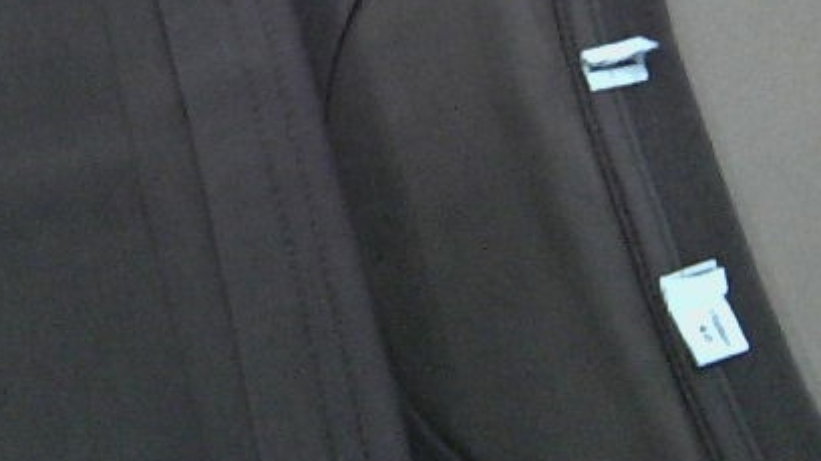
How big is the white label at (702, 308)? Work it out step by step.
Physical size ≈ 1.9 cm
Edges: (689, 269), (719, 359)
Size in pixels = √((719 − 689)² + (359 − 269)²) = 95 px
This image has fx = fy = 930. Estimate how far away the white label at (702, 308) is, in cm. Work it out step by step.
Distance from the camera = focal length × physical size / size in pixels = 930 × 1.9 / 95 = 18.6 cm
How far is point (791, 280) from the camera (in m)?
0.191
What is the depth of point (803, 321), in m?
0.190
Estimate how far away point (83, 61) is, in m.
0.204
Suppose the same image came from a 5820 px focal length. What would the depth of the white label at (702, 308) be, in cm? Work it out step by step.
Distance from the camera = focal length × physical size / size in pixels = 5820 × 1.9 / 95 = 116.4 cm
